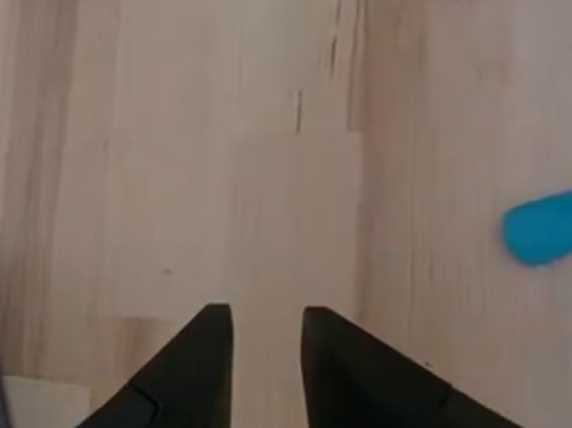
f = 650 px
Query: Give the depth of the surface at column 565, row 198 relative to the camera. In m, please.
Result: I'd say 0.195 m.
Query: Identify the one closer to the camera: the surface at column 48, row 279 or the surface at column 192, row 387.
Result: That would be the surface at column 192, row 387.
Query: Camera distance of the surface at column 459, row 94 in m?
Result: The camera is 0.207 m from the surface at column 459, row 94.
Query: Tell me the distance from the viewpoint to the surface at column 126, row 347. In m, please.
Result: 0.222 m, roughly.
